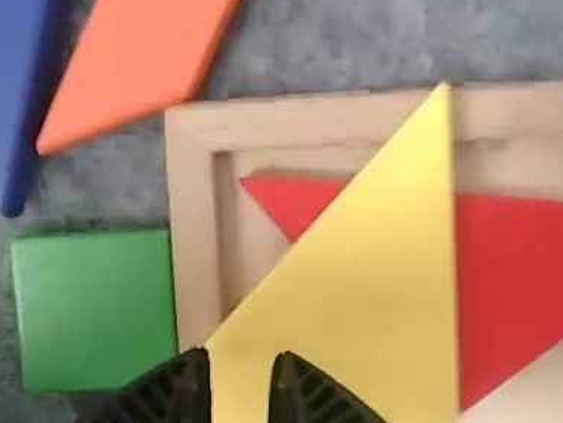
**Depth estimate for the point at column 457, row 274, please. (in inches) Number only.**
5.4

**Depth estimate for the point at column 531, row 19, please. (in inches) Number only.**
5.6

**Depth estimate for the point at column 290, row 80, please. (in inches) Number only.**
5.8

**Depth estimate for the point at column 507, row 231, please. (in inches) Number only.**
5.4

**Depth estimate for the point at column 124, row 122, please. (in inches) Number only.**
5.7

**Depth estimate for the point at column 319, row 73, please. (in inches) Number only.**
5.8

